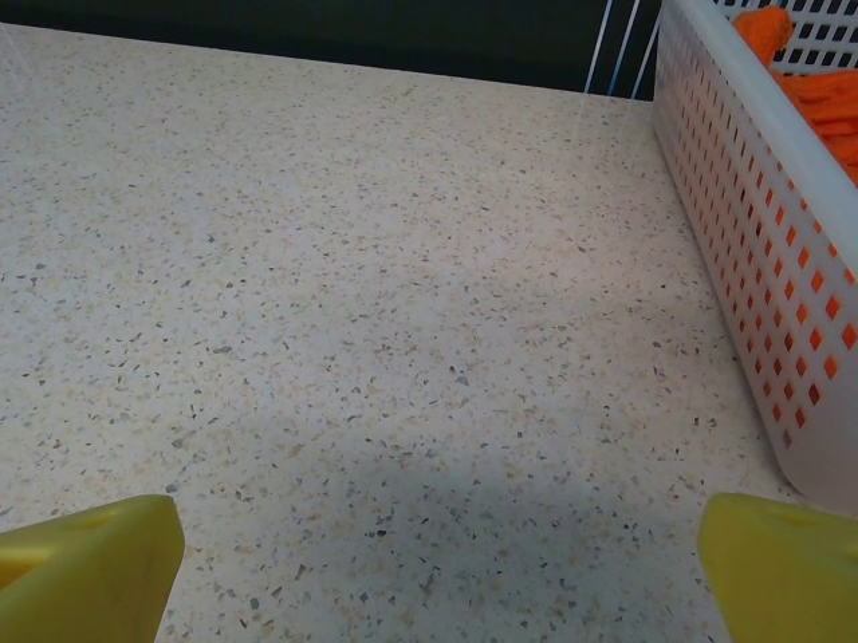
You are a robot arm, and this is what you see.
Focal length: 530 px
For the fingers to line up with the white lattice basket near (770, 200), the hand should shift 11.5 cm to the right.
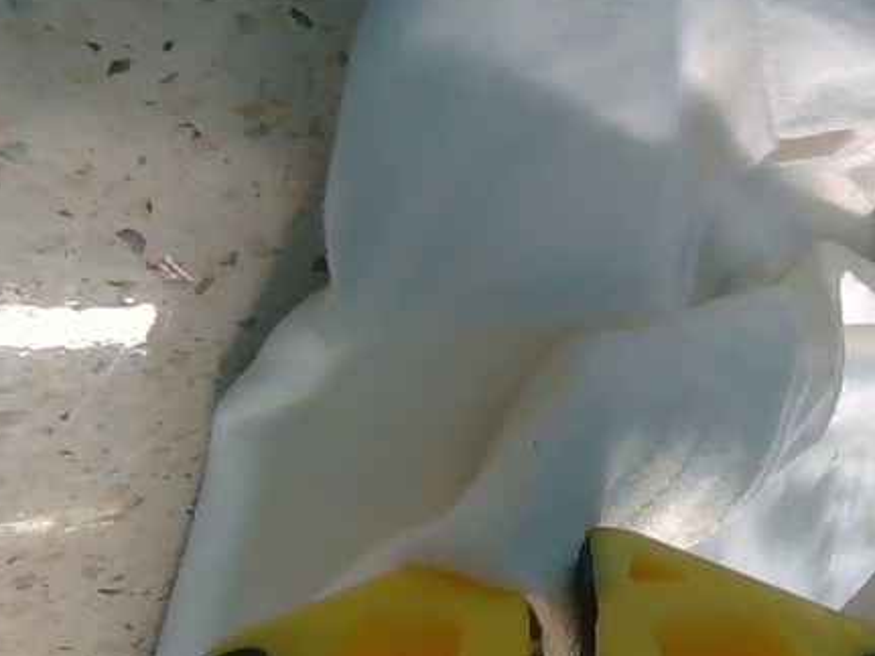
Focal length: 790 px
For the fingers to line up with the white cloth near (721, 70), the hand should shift 2.4 cm to the right.
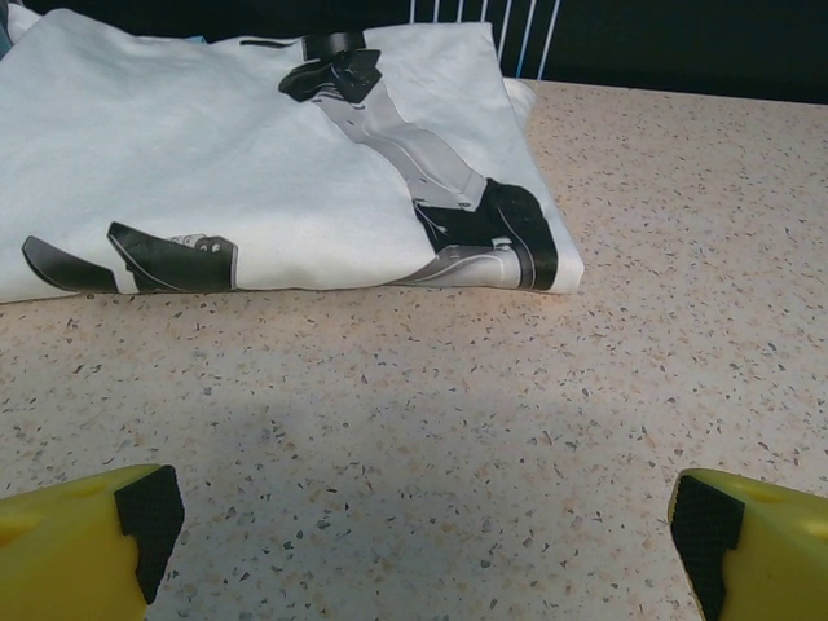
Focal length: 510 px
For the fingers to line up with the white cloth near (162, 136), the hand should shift 12.1 cm to the left.
